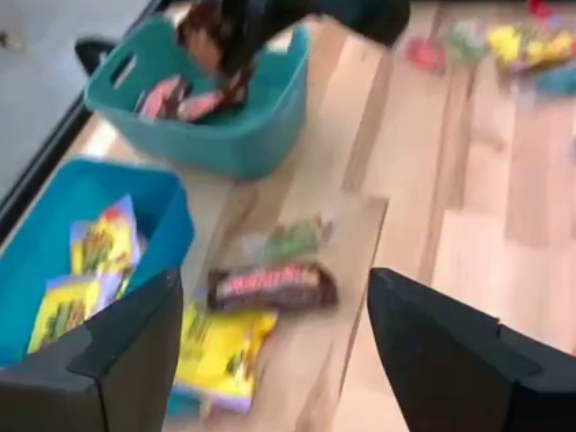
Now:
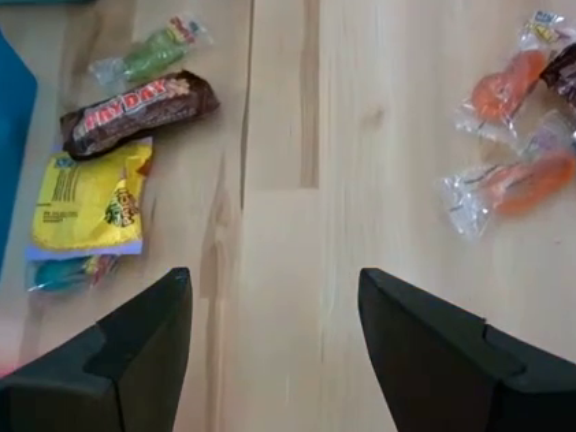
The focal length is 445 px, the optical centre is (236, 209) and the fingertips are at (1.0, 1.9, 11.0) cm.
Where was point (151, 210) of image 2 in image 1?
[262, 371]
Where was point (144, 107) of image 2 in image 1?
[279, 287]
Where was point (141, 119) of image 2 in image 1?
[274, 296]
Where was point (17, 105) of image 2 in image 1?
[178, 251]
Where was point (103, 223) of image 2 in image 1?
[223, 371]
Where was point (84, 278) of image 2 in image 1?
[197, 413]
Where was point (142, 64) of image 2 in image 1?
[283, 247]
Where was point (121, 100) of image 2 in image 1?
[262, 276]
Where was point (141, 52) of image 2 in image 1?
[284, 237]
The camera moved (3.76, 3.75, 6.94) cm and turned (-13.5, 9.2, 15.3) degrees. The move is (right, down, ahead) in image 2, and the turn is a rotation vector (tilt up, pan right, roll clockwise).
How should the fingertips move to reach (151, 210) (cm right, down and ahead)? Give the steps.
Match in image 1: (262, 371)
Lens distortion: small
Corrected for the turn = (262, 371) rotated by (13.5, -9.2, -15.3) degrees = (218, 258)
Parallax in x = 218 - 151 = 67 px
Pixels from centre = 218 - 236 = -18 px
Depth = (focal length * move right - pixels from centre * move ahead) / parallax = (445 * 3.76 - (-18) * 6.94) / 67 = (1673.2 - (-124.92)) / 67 = 1798.12 / 67 = 26.8 cm
Right of the camera = (x - centre x) * depth / focal length = (151 - 236) * 26.8 / 445 = -5.1 cm
Down from the camera = (y - centre y) * depth / focal length = (210 - 209) * 26.8 / 445 = 0.1 cm
Offset = (right, down, depth) - fingertips = (-5.1, 0.1, 26.8) - (1.0, 1.9, 11.0) = (-6.1, -1.8, 15.8) cm
Would the fingertips close on that exact spot? no
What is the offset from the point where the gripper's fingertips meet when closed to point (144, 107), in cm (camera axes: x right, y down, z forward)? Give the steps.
Match in image 1: (279, 287)
Lens distortion: small
Corrected for the turn = (279, 287) rotated by (13.5, -9.2, -15.3) degrees = (213, 178)
Parallax in y = 178 - 107 = 71 px
Pixels from centre = 178 - 209 = -31 px
Depth = (focal length * move down - pixels from centre * move ahead) / parallax = (445 * 3.75 - (-31) * 6.94) / 71 = (1668.75 - (-215.14)) / 71 = 1883.89 / 71 = 26.5 cm
Right of the camera = (x - centre x) * depth / focal length = (144 - 236) * 26.5 / 445 = -5.5 cm
Down from the camera = (y - centre y) * depth / focal length = (107 - 209) * 26.5 / 445 = -6.1 cm
Offset = (right, down, depth) - fingertips = (-5.5, -6.1, 26.5) - (1.0, 1.9, 11.0) = (-6.5, -8.0, 15.5) cm
Would the fingertips close on that exact spot? no
